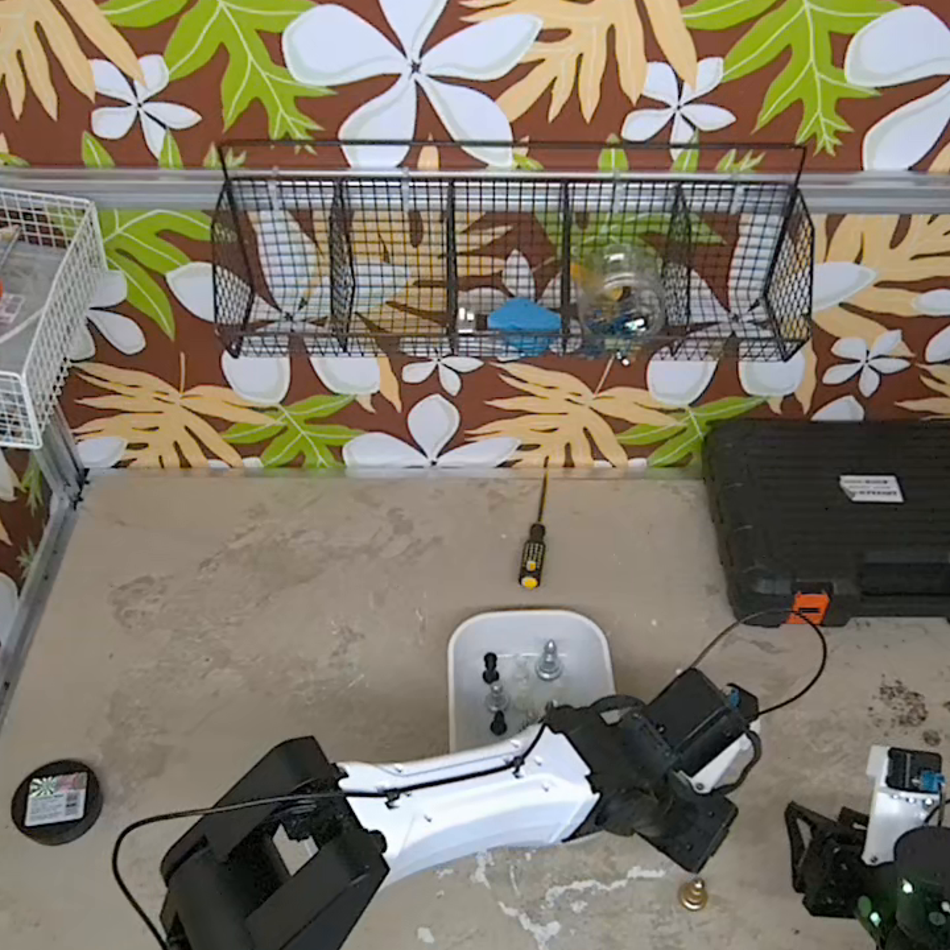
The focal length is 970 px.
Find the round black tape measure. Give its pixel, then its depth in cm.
(53, 800), 93.2 cm
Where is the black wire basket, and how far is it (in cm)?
(653, 255), 99.2 cm
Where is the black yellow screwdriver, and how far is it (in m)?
(532, 574), 1.111 m
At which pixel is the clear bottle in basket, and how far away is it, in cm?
(620, 304), 98.7 cm
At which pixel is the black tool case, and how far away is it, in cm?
(842, 523), 111.1 cm
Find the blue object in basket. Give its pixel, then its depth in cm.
(528, 325), 96.5 cm
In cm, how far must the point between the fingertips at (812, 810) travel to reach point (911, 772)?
14.0
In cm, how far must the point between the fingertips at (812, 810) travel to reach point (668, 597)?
33.1
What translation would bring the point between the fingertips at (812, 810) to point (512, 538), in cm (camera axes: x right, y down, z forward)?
-25.2, -24.8, 32.5
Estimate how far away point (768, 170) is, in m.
0.94
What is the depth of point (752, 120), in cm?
91.6
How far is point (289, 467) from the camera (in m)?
1.27
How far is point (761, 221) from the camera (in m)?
0.96
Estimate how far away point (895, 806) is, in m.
0.74
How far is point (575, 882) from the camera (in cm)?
90.6
